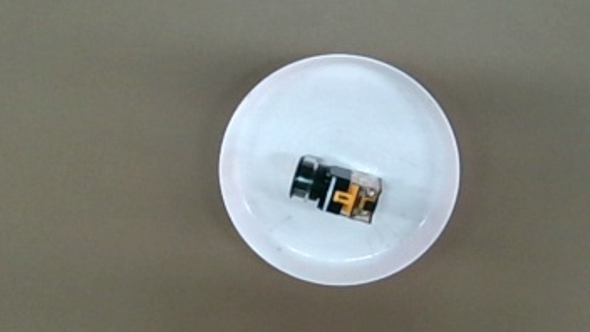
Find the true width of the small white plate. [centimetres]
18.5 cm
